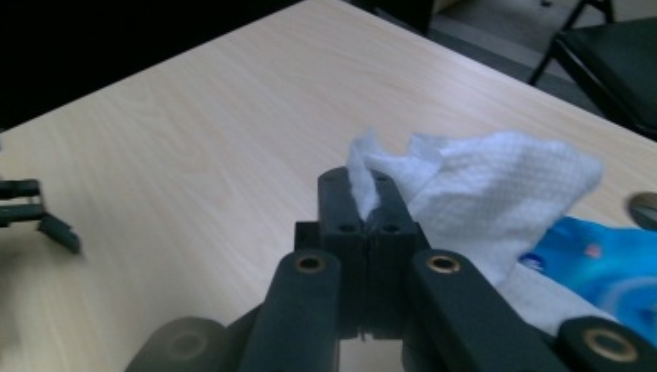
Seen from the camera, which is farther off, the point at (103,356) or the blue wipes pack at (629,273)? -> point at (103,356)
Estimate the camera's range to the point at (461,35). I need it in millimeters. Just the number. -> 1740
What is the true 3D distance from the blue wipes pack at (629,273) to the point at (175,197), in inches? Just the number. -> 14.0
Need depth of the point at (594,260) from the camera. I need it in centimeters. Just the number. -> 22.6
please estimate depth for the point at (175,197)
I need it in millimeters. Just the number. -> 379
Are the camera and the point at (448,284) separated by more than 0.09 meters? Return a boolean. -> False
